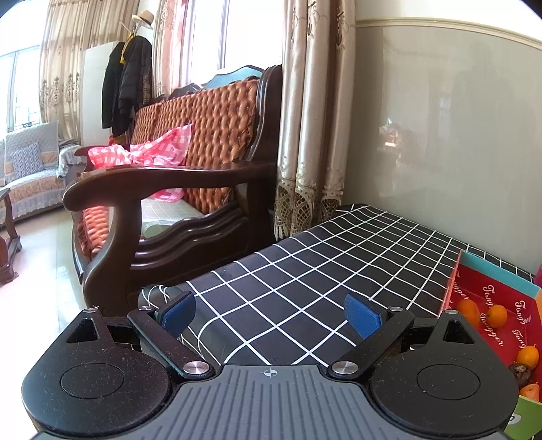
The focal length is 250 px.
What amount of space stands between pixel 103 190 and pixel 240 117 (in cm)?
47.3

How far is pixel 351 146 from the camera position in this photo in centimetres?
64.1

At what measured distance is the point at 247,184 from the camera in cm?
69.2

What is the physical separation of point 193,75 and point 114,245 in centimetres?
127.6

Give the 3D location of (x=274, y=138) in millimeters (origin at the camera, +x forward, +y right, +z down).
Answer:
(693, 11, -275)

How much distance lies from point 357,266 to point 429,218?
325 millimetres

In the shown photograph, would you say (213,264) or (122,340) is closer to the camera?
(122,340)

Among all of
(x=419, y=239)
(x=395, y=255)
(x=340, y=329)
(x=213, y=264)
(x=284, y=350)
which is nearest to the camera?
(x=284, y=350)

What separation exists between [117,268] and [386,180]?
686 millimetres

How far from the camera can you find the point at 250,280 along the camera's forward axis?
30.7 centimetres

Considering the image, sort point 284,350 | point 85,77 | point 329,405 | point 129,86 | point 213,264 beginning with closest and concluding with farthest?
point 329,405 < point 284,350 < point 213,264 < point 129,86 < point 85,77

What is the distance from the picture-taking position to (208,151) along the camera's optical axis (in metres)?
0.825

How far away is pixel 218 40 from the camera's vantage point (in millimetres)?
1054

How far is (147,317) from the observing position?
8.5 cm

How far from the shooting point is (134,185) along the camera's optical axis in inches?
17.70

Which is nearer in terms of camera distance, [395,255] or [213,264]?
[395,255]

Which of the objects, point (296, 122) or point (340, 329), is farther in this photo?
point (296, 122)

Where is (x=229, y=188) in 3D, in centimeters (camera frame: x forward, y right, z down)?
(72.9, -12.0, -13.4)

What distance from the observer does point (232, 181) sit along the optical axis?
2.052 ft

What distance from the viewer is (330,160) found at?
0.598m

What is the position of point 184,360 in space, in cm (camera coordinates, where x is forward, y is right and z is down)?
(6.3, -2.5, 3.6)

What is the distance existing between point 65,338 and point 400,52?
746 millimetres

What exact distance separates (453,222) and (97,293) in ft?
2.775
